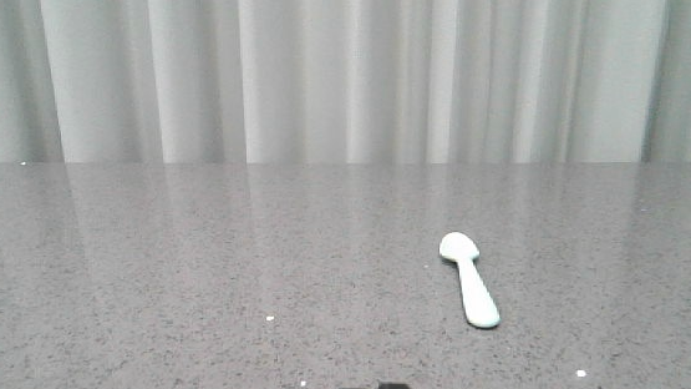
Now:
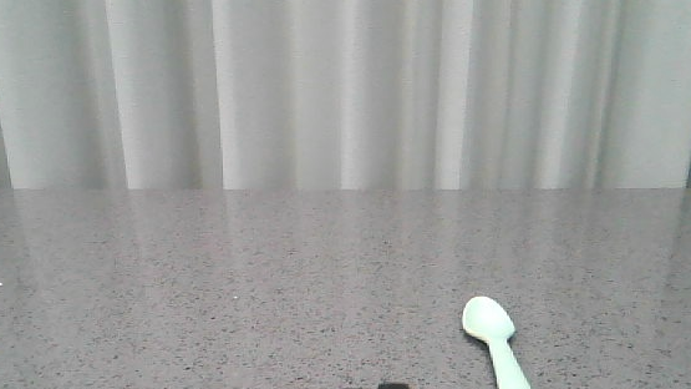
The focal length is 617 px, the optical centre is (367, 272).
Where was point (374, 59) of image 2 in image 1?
[374, 51]
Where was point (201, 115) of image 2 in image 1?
[225, 100]
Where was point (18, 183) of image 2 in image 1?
[70, 158]
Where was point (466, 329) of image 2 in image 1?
[442, 254]
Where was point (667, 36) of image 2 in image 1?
[625, 31]
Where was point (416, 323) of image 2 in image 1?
[404, 252]
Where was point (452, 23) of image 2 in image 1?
[441, 20]
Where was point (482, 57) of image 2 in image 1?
[467, 50]
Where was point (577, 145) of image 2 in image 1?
[549, 125]
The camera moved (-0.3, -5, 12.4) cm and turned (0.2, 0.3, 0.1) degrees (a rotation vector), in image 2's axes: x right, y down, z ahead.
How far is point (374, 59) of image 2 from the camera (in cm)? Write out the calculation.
Match in image 1: (374, 51)
Lens distortion: small
Corrected for the turn = (374, 51) rotated by (-0.2, -0.3, -0.1) degrees = (370, 53)
Disparity in y = 53 - 59 = -6 px, too small to triangulate
Depth ≈ 72.1 cm
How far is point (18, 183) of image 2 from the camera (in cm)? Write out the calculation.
Match in image 1: (70, 158)
Lens distortion: small
Corrected for the turn = (70, 158) rotated by (-0.2, -0.3, -0.1) degrees = (66, 160)
Disparity in x = 66 - 18 = 48 px
Pixels from centre = 66 - 367 = -301 px
Depth = (focal length × move right - pixels from centre × move ahead) / disparity = (617 × (-0.3) - (-301) × 12.4) / 48 = (-185.1 - (-3732.4)) / 48 = 3547.3 / 48 = 73.9 cm
